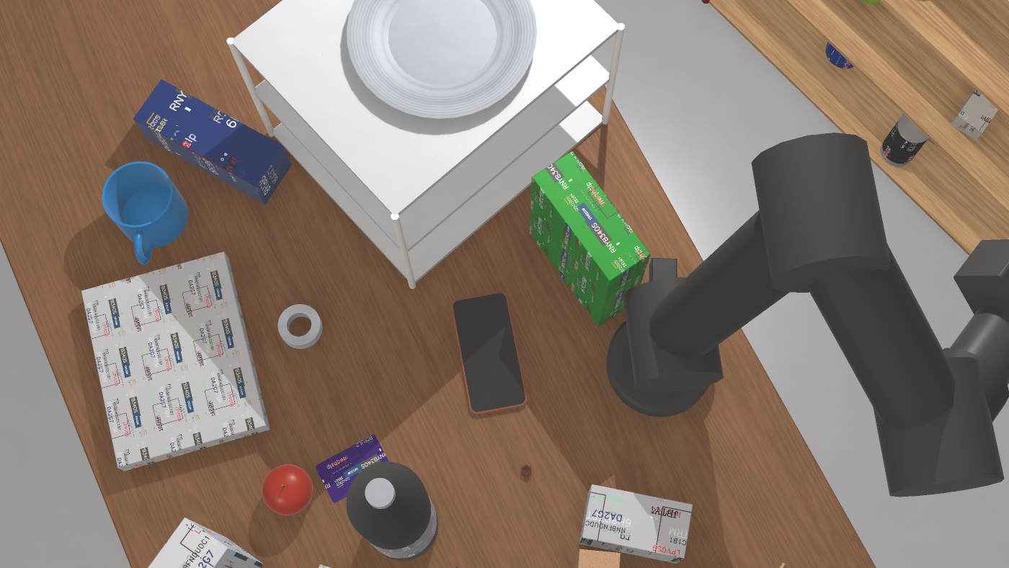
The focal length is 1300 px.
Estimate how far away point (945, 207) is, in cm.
245.4
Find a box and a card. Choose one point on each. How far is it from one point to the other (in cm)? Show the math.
Box: pixel (213, 141), depth: about 170.9 cm
Card: pixel (349, 466), depth: about 165.3 cm
Offset across the image: about 45.9 cm
Depth offset = 170.9 - 165.3 = 5.6 cm
Total distance = sqrt(offset across the image^2 + depth offset^2) = sqrt(45.9^2 + 5.6^2) = 46.2 cm
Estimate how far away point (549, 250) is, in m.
1.69
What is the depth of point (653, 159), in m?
2.49
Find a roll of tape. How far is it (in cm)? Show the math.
Pixel: (295, 313)
Opposite edges: (290, 306), (310, 346)
Size in the image = sqrt((310 - 290)^2 + (346 - 306)^2) = 45 px
Physical size: about 6.0 cm
Distance = focal length * physical size / size in the image = 1300 * 6.0 / 45 = 173.3 cm
